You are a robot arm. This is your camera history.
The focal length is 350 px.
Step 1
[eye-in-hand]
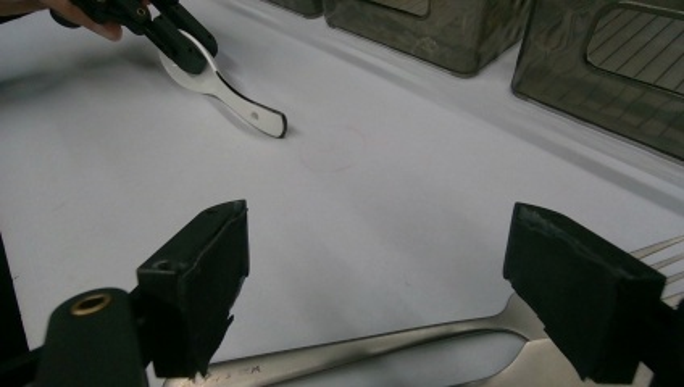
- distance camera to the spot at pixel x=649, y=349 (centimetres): 6.1
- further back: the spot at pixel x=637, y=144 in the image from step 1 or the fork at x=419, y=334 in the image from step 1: spot at pixel x=637, y=144 in the image from step 1
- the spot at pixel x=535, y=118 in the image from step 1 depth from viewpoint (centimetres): 19.6
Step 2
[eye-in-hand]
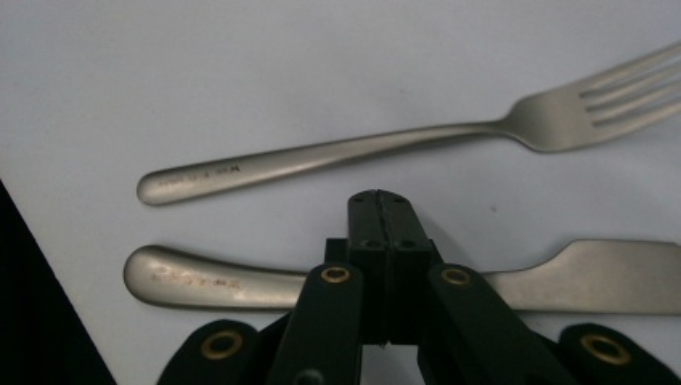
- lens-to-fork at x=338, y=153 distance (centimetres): 12.1
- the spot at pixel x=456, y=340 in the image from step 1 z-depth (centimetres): 12.8
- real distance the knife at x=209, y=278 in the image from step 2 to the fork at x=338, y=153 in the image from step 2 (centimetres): 5.9
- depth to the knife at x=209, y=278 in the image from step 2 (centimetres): 11.3
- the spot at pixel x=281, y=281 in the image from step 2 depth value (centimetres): 9.0
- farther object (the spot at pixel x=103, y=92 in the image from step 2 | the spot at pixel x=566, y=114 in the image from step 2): spot at pixel x=103, y=92 in the image from step 2
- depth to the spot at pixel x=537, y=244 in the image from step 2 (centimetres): 10.4
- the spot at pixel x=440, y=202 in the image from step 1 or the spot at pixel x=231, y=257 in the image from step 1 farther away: spot at pixel x=440, y=202 in the image from step 1
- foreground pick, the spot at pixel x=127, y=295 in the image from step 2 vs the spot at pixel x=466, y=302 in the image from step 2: spot at pixel x=466, y=302 in the image from step 2
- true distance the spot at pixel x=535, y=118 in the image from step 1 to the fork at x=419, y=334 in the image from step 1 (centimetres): 14.0
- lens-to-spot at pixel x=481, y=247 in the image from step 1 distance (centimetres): 15.0
